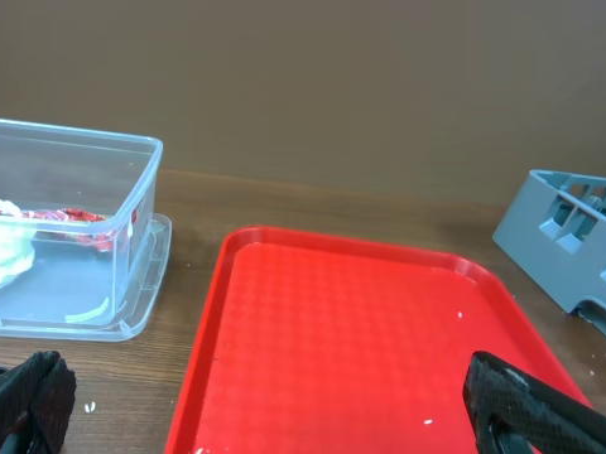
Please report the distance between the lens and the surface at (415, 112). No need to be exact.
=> 58 cm
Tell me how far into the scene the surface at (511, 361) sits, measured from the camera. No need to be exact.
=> 38 cm
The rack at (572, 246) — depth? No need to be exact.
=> 47 cm
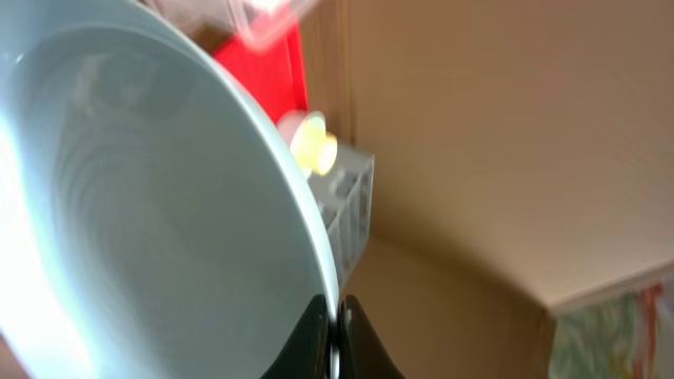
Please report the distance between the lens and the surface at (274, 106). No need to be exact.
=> 51 cm
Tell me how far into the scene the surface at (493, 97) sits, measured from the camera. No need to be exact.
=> 57 cm
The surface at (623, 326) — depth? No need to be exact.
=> 95 cm
